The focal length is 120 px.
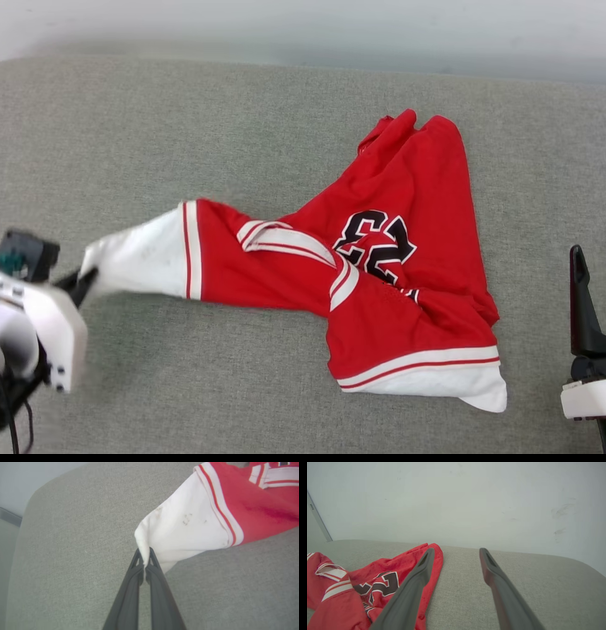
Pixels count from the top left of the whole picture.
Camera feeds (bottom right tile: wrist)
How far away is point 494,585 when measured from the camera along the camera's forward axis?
0.073 metres

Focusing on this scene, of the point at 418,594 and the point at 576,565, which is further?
the point at 576,565

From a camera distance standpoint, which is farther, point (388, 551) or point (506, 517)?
point (506, 517)

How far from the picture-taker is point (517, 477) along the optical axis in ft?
1.481

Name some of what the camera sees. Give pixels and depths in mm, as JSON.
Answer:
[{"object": "pale wall", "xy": [456, 497], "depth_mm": 531}, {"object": "garment", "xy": [376, 583], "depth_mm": 218}]

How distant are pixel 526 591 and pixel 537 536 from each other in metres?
0.407

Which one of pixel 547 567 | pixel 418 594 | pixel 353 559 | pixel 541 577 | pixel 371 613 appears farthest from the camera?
pixel 353 559

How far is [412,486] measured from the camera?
55.2cm

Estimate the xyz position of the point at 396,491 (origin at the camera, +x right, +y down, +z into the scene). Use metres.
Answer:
(-0.304, -0.272, 0.579)

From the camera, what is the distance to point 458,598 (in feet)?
0.725

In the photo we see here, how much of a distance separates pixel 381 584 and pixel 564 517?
701 millimetres

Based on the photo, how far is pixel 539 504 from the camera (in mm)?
474

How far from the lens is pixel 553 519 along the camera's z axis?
1.603 ft

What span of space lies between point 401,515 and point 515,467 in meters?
0.589

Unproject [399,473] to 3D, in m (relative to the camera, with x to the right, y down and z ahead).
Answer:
(-0.270, -0.341, 0.539)

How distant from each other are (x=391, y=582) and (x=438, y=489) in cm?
45.5

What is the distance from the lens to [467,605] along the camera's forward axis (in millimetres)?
209

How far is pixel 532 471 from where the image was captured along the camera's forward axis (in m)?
0.434
